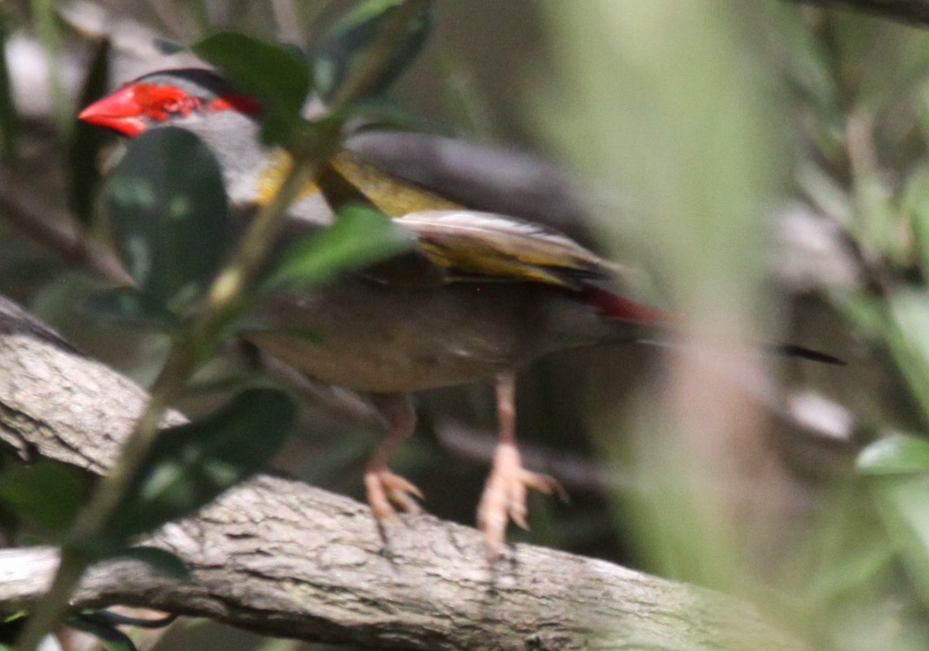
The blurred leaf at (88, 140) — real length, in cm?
~2.7 cm.

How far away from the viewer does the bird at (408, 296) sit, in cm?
~24.0 cm.

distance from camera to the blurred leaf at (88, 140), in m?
~0.261 m.

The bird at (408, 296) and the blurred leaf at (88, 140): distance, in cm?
~5.8 cm.

